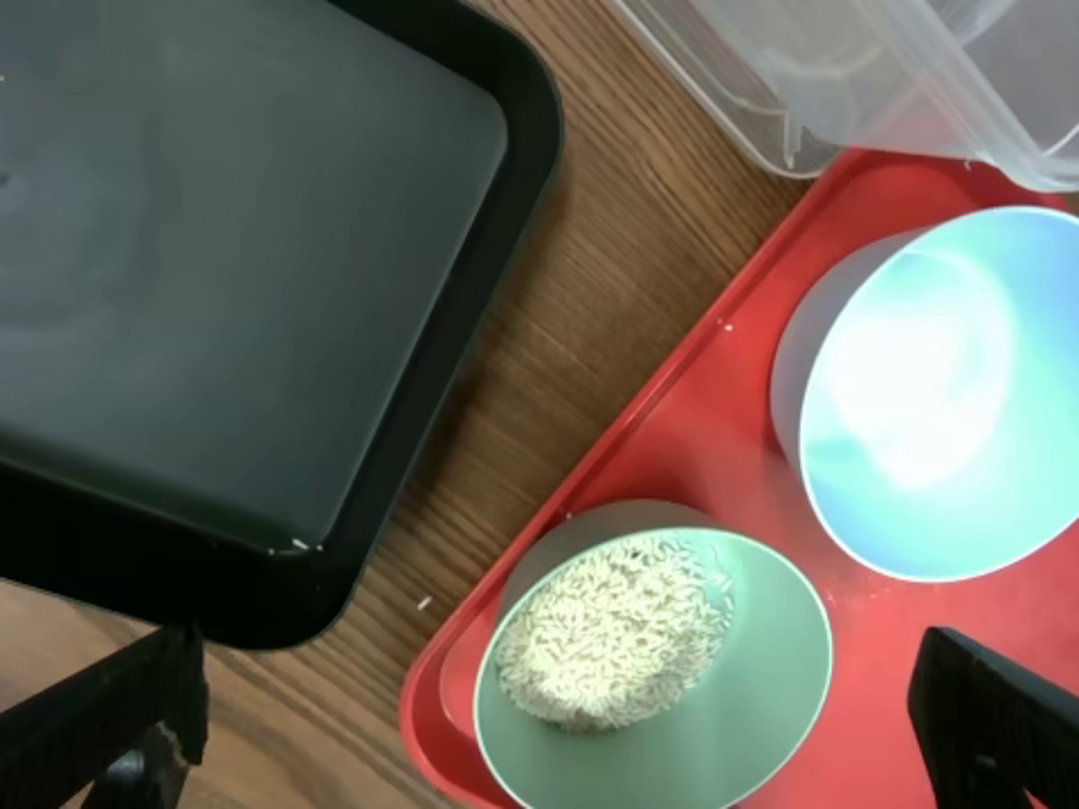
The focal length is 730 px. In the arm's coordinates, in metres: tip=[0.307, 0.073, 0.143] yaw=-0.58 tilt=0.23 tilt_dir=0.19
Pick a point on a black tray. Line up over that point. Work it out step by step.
Black tray: pixel (5, 482)
Going straight down, the gripper lands at: (482, 374)
Error right in the image ≈ -0.146 m
Error up in the image ≈ -0.027 m
Image right, in the arm's axes = (cos(yaw), sin(yaw)) = (cos(-0.58), sin(-0.58)) = (0.836, -0.548)
Image up, in the arm's axes = (-sin(yaw), cos(yaw)) = (0.548, 0.836)
Move = error right · image right + error up · image up = -0.146 · (0.836, -0.548) + (-0.027) · (0.548, 0.836) = (-0.137, 0.057) m
Goal = tip + move = (0.307, 0.073) + (-0.137, 0.057) = (0.170, 0.130) m
Length of the move = √((-0.137)² + 0.057²) = 0.148 m
Lined up before the move (within 0.02 m)? 0.148 ≥ 0.02, so no
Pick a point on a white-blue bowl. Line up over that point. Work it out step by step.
White-blue bowl: pixel (963, 369)
Going straight down, the gripper lands at: (482, 374)
Error right in the image ≈ 0.175 m
Error up in the image ≈ -0.003 m
Image right, in the arm's axes = (cos(yaw), sin(yaw)) = (cos(-0.58), sin(-0.58)) = (0.836, -0.548)
Image up, in the arm's axes = (-sin(yaw), cos(yaw)) = (0.548, 0.836)
Move = error right · image right + error up · image up = 0.175 · (0.836, -0.548) + (-0.003) · (0.548, 0.836) = (0.145, -0.098) m
Goal = tip + move = (0.307, 0.073) + (0.145, -0.098) = (0.452, -0.025) m
Length of the move = √(0.145² + (-0.098)²) = 0.175 m
Lined up before the move (within 0.02 m)? 0.175 ≥ 0.02, so no
